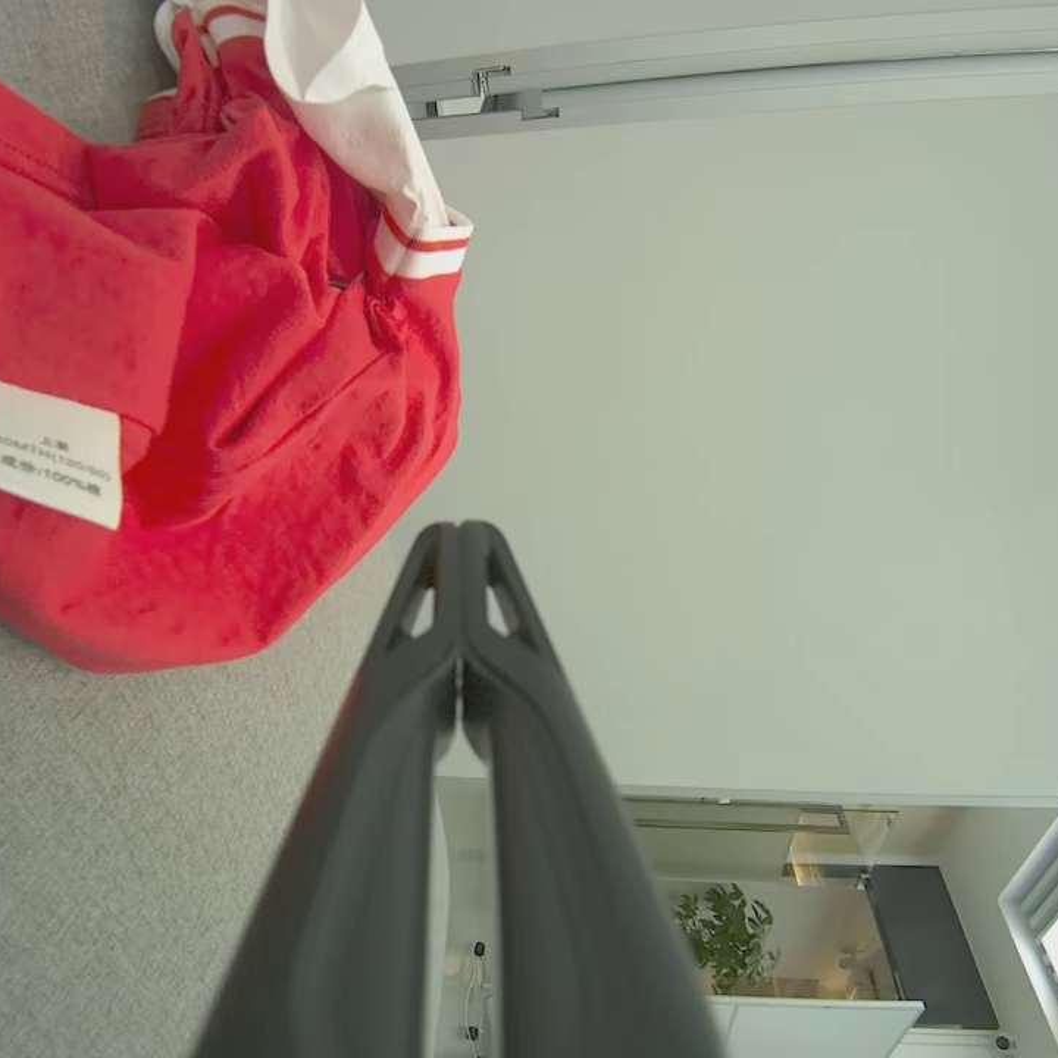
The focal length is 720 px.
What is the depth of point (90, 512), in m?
0.120
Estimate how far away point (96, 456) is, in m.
0.129
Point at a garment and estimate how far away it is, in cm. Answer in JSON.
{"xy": [138, 382], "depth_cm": 14.5}
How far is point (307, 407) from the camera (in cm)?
18.9
